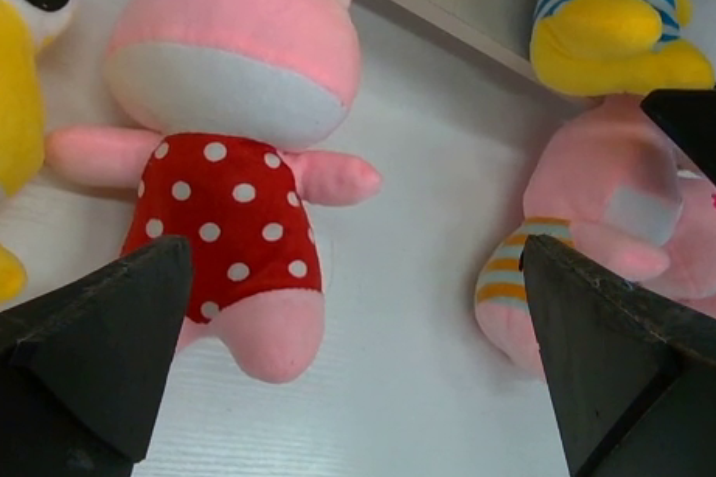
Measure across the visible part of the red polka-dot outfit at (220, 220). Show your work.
Actual span ≈ 7.3 cm
Endpoints: (124, 247), (299, 198)
Span in pixels = √((299 - 124)² + (247 - 198)²) = 182 px
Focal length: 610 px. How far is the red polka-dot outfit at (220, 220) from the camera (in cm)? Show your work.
Distance from the camera = focal length · actual span / span in pixels = 610 · 7.3 / 182 = 24.5 cm
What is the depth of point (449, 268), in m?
0.389
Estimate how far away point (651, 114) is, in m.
0.305
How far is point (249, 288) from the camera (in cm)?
23.2
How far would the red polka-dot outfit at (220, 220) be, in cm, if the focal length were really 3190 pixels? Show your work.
Distance from the camera = focal length · actual span / span in pixels = 3190 · 7.3 / 182 = 128.0 cm
